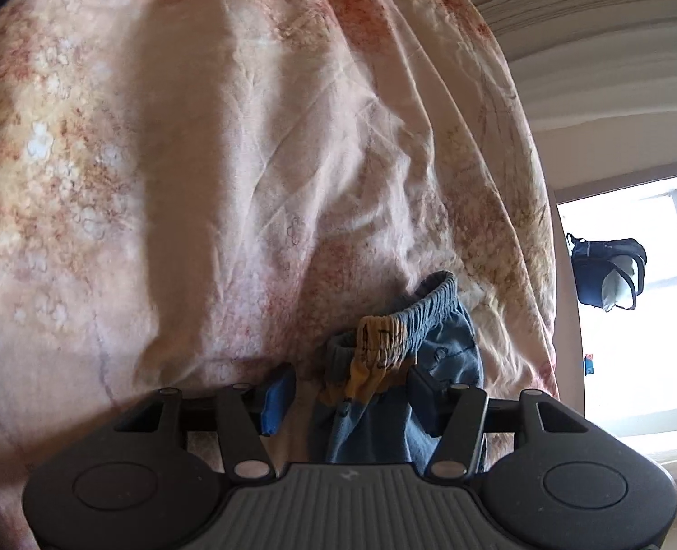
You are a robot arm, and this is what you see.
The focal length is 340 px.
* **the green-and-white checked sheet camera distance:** not in view
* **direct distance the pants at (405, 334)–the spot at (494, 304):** 178 mm
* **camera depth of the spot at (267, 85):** 137 mm
